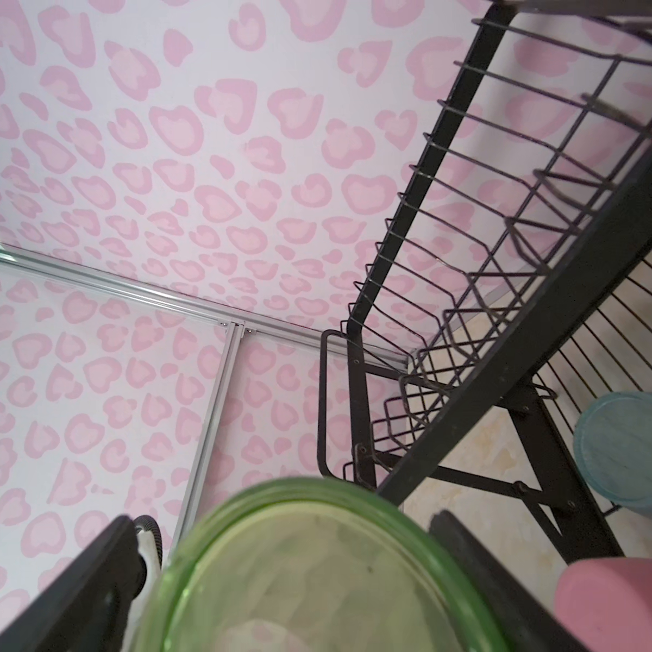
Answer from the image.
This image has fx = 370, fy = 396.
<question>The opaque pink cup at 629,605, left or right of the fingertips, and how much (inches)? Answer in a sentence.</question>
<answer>The off-center distance of the opaque pink cup at 629,605 from the gripper centerline is 7.1 inches right.</answer>
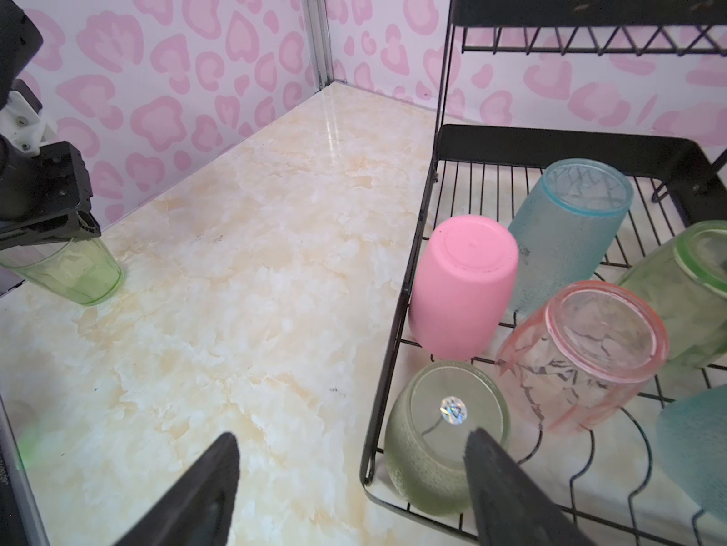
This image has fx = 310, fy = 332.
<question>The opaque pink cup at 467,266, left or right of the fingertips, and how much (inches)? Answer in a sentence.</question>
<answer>The off-center distance of the opaque pink cup at 467,266 from the gripper centerline is 3.1 inches right.</answer>
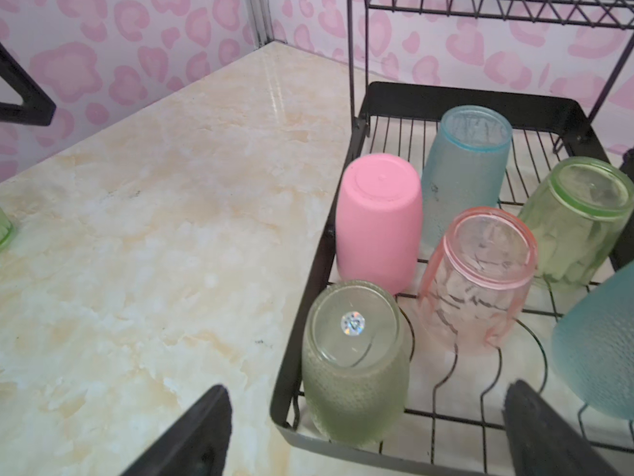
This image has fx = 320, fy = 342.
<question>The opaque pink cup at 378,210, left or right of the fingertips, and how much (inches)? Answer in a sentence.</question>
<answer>The off-center distance of the opaque pink cup at 378,210 from the gripper centerline is 0.3 inches right.</answer>
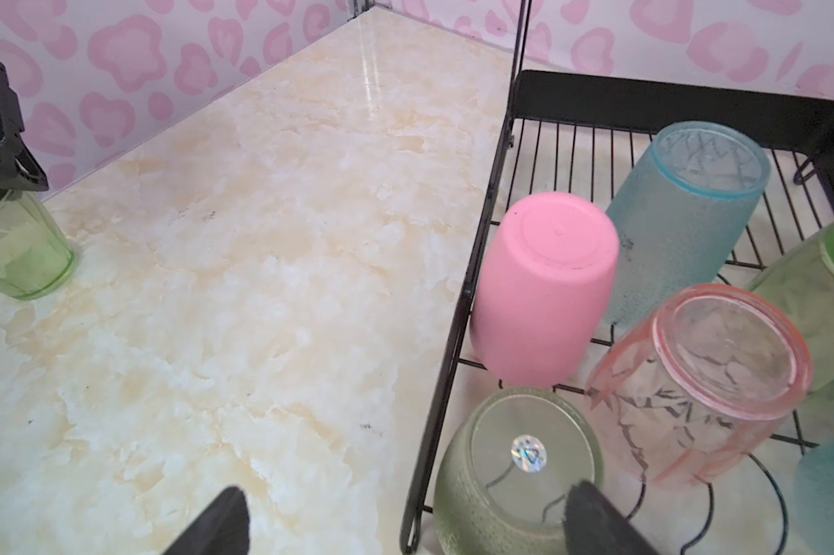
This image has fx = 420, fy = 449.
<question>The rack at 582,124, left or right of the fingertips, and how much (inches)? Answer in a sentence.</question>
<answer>The off-center distance of the rack at 582,124 from the gripper centerline is 7.2 inches right.</answer>
